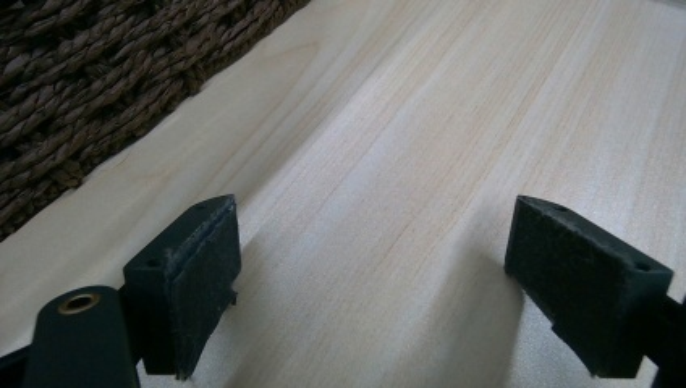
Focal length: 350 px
Where along the depth axis is the surface at (664, 201), counting from the camera in inches? Use a full sentence. The depth of the surface at (664, 201) is 4.5 inches.
Depth ordering question: the surface at (639, 76) in front of the surface at (419, 353) relative to the camera? Nope
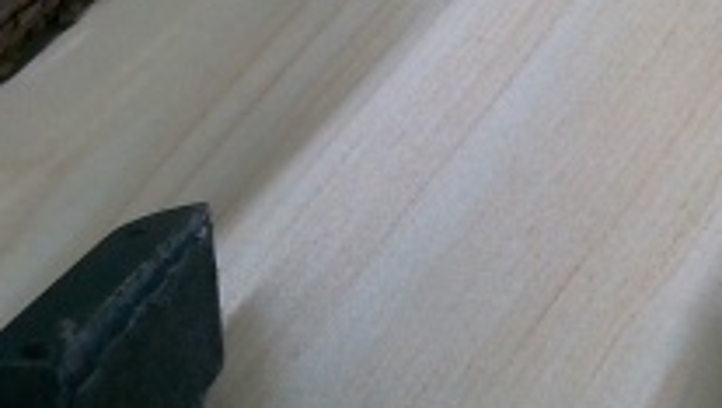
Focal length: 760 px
Where along the depth axis is the surface at (591, 193), counting from the camera in inches? Use a full sentence. The depth of the surface at (591, 193) is 4.4 inches.
Depth ordering question: the surface at (636, 40) in front of the surface at (615, 291) relative to the camera? Nope
